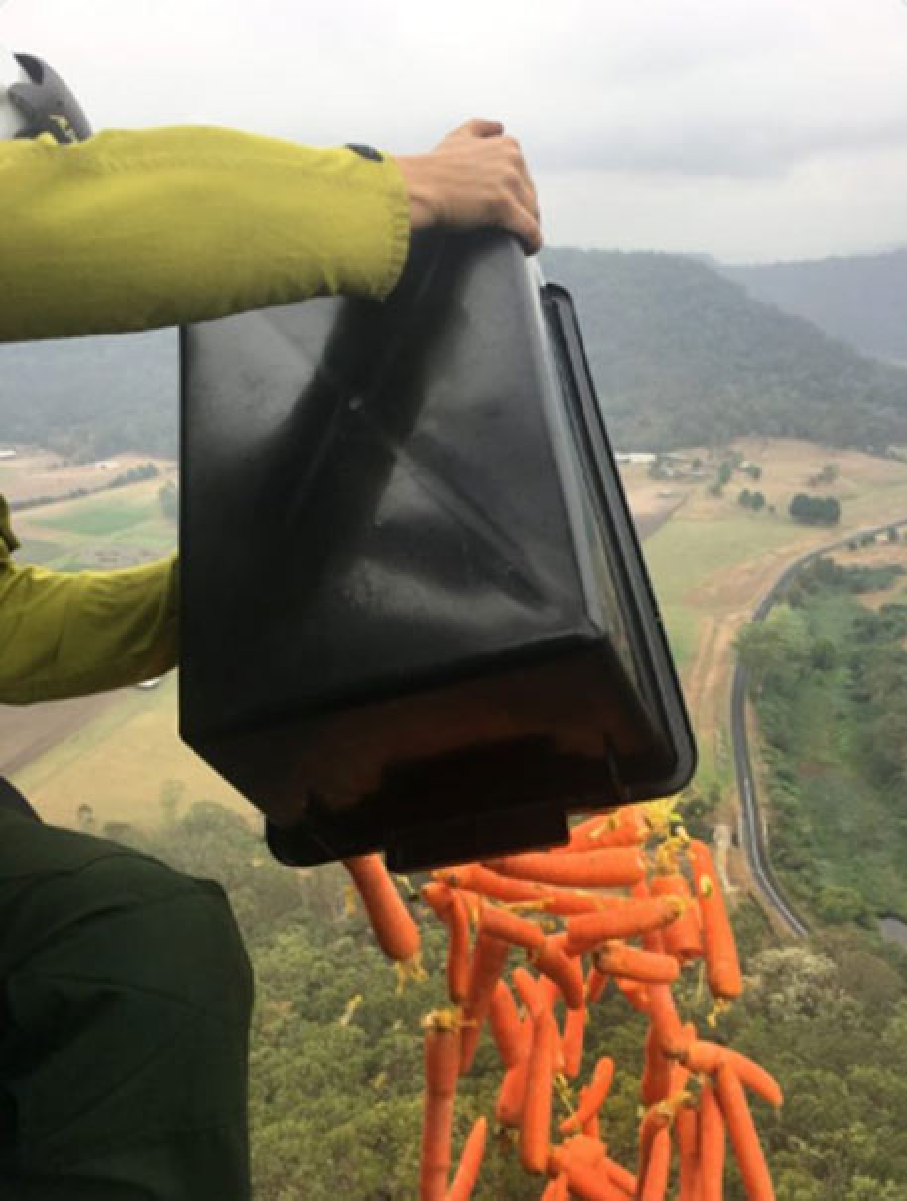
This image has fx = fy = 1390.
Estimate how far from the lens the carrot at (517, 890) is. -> About 1.31 metres
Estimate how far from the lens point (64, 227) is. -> About 0.52 metres
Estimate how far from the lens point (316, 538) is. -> About 0.64 metres
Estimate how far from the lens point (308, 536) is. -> About 0.64 metres
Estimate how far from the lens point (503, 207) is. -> About 0.64 metres
